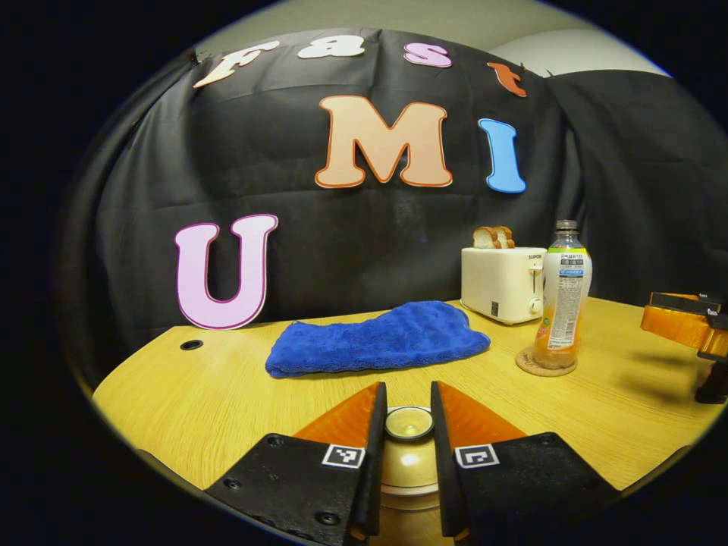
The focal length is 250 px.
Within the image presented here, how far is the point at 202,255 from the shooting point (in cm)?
48.9

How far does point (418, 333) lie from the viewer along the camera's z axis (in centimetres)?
33.7

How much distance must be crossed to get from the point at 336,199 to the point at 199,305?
42.9 centimetres

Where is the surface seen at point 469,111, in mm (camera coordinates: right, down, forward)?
(295, -579, 542)

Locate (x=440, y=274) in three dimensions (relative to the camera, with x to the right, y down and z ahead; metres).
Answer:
(0.196, 0.003, 0.598)

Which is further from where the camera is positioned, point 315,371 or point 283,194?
point 283,194

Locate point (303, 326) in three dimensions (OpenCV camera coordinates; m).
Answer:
(-0.112, 0.108, 0.422)

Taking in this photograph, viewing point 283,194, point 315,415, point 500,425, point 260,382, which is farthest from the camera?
point 283,194

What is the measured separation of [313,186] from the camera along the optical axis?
1.710 feet

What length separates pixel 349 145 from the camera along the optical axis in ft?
1.638

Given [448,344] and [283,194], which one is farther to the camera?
[283,194]

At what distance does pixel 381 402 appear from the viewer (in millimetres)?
112

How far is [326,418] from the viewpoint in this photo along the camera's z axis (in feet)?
0.304

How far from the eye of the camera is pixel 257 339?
0.426 meters

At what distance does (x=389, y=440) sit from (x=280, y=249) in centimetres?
51.7

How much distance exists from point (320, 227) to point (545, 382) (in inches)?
20.83

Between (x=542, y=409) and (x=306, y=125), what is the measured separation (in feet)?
2.381

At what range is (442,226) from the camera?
1.904ft

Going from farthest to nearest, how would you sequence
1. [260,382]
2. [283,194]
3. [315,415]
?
1. [283,194]
2. [260,382]
3. [315,415]

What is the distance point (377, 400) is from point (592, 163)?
1.031 meters

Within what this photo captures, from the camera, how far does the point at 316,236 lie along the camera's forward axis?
545 millimetres

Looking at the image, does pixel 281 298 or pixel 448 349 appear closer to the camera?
pixel 448 349

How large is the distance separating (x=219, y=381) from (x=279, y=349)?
0.107 metres
